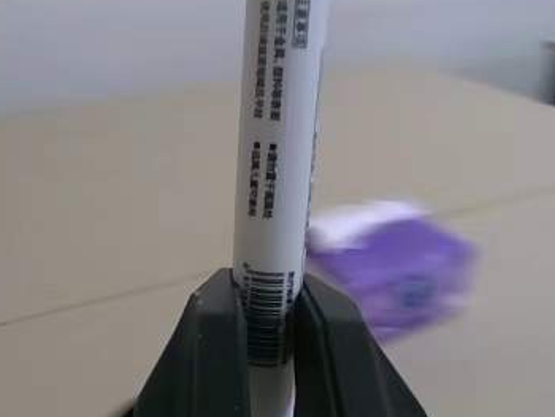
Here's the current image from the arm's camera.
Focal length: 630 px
Camera distance of the point at column 302, row 306?
Options: 4.6 inches | 9.0 inches
4.6 inches

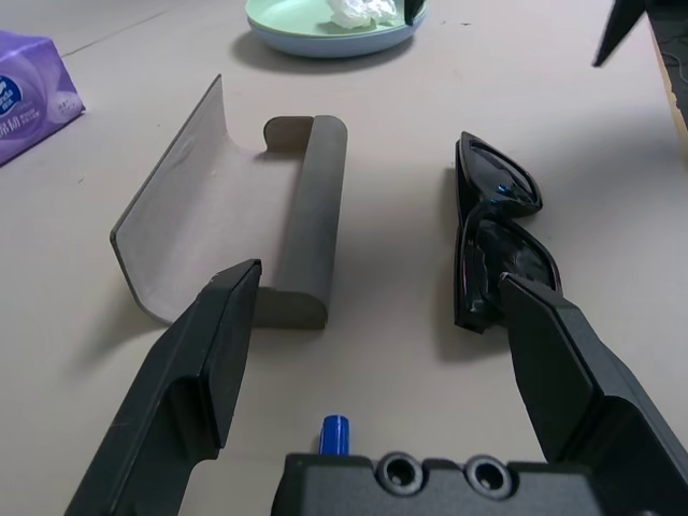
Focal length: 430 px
Camera distance of the point at column 57, row 311?
Options: 8.3 inches | 4.0 inches
8.3 inches

